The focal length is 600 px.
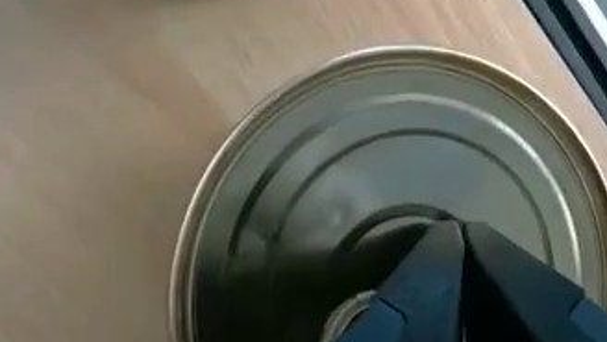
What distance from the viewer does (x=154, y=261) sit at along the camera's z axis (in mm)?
134

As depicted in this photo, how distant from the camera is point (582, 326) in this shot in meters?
0.063

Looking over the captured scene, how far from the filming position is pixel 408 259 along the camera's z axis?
0.087 metres

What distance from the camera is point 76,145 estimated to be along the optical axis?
0.129 m

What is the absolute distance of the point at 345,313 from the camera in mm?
123

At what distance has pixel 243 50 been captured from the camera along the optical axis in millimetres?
142

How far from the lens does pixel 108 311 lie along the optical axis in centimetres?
13.0

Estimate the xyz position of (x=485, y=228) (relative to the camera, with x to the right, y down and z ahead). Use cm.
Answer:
(3.1, 1.0, 9.9)

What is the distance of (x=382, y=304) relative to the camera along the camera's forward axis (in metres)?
0.073

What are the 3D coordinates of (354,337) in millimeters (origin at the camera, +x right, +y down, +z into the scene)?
(6, 18, 65)

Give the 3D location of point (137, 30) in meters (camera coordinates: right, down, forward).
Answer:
(-0.035, -0.030, 0.136)

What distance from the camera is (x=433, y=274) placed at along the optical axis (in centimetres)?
8.1

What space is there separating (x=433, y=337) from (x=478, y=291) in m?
0.023
